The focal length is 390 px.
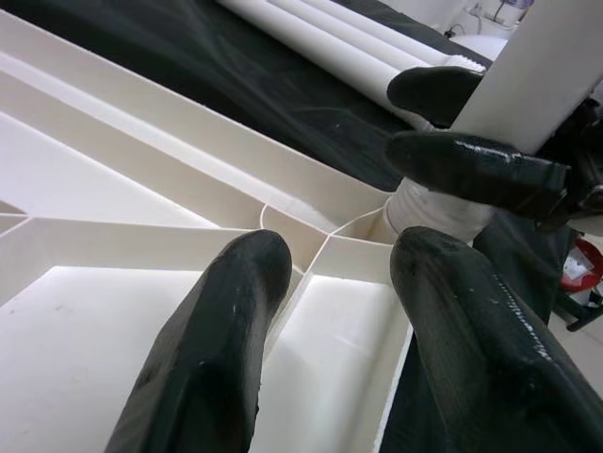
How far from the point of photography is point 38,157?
0.726 feet

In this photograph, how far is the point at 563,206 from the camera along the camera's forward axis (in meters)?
0.164

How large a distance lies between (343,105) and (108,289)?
10.54 inches

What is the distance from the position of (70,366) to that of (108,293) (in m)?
0.034

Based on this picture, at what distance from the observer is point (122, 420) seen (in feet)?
0.195

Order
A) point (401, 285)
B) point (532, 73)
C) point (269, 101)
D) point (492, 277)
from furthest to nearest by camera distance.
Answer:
point (269, 101) > point (532, 73) > point (401, 285) > point (492, 277)

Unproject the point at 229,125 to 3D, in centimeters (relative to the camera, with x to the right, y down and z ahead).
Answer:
(-4.8, -6.4, 24.2)

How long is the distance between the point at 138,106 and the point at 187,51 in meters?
0.117

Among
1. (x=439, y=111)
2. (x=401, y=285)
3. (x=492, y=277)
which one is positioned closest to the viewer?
(x=492, y=277)

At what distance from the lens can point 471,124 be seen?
0.163m

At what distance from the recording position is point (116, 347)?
153 mm

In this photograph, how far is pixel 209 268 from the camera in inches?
3.02

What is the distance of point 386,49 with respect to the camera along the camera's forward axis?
415mm

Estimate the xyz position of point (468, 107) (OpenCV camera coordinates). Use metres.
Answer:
(0.071, -0.052, 0.166)

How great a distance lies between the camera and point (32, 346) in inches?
5.80

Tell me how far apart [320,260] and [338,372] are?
60 millimetres

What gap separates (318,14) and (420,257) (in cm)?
42.1

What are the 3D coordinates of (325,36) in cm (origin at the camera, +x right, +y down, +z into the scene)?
(2.0, -19.2, 38.4)

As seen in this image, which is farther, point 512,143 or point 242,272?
point 512,143

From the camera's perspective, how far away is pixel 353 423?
0.518ft

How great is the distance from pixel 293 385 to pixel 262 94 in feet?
0.827

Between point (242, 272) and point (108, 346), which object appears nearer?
point (242, 272)

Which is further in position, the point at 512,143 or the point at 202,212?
the point at 202,212
